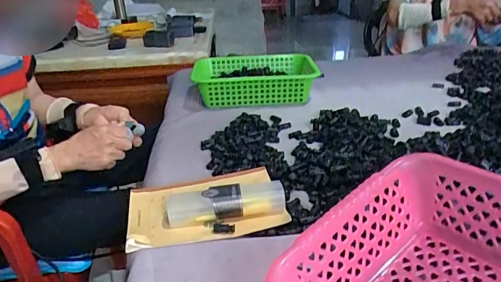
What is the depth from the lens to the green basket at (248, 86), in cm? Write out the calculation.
Opposite edges: (191, 80), (321, 74)
Physical size parallel to the image plane ~ 32.6 cm
Size in the image = sqrt((321 - 191)**2 + (80 - 74)**2) = 130 px
Focal length ~ 400 px
Distance = focal length * physical size / size in the image = 400 * 32.6 / 130 = 100.3 cm
